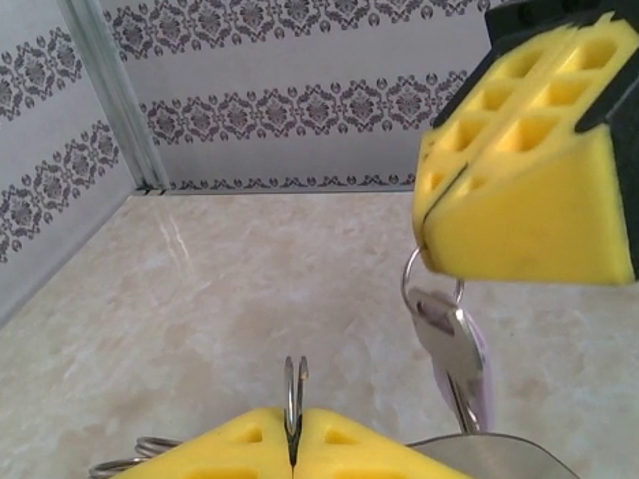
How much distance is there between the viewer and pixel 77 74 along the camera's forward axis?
71.8 cm

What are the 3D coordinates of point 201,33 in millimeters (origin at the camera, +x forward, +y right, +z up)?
(690, -154, 268)

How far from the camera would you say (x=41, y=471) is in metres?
0.405

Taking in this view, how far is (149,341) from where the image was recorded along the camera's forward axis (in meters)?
0.506

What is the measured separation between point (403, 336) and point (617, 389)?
0.516 ft

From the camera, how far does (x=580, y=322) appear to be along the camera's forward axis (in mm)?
431

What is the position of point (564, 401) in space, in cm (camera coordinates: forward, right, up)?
(37.6, 16.8, -11.2)

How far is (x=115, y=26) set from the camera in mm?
716

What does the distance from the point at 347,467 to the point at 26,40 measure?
0.728 metres

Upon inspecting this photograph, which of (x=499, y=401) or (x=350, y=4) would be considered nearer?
(x=499, y=401)

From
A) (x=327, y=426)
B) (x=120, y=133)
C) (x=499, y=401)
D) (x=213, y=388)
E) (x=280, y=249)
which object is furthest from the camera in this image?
(x=120, y=133)

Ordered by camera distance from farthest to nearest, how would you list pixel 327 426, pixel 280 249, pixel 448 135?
pixel 280 249
pixel 448 135
pixel 327 426

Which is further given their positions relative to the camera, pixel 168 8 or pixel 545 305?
pixel 168 8

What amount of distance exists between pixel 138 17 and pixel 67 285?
1.195ft

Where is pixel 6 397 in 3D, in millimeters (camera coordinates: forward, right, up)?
(479, -291, -147)

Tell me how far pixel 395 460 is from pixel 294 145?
69.9 centimetres

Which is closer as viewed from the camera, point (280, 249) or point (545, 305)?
point (545, 305)

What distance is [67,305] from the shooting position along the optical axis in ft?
1.905

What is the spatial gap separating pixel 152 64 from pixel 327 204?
325 millimetres

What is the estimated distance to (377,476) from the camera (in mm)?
72

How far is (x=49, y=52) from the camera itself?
67.3 cm

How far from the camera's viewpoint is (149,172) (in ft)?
2.729

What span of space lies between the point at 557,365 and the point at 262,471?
38.3 cm
